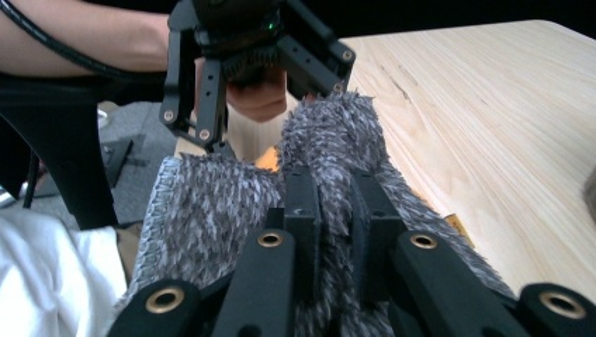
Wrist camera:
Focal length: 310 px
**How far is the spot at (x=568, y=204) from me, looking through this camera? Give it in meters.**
0.240 m or so.

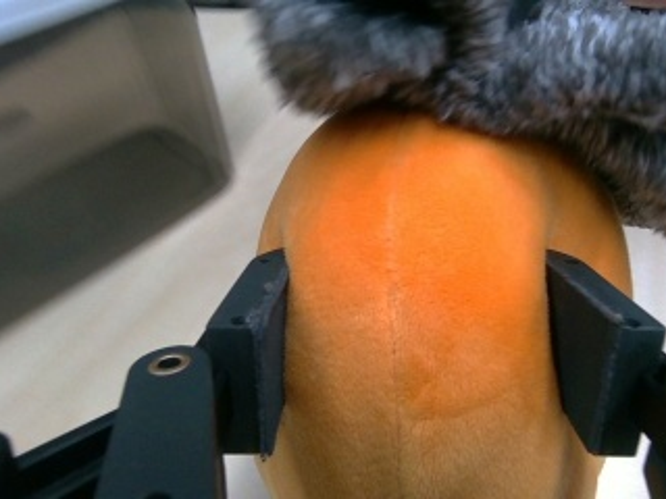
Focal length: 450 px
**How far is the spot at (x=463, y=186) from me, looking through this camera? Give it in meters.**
0.076 m or so.

